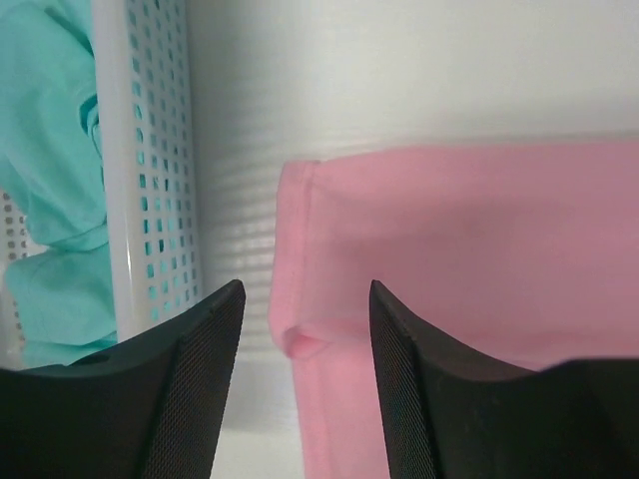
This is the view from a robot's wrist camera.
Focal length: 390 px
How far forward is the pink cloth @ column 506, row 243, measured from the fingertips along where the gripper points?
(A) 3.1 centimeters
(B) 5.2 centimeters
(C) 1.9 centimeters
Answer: (B) 5.2 centimeters
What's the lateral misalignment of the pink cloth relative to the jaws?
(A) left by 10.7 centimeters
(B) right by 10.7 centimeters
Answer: (B) right by 10.7 centimeters
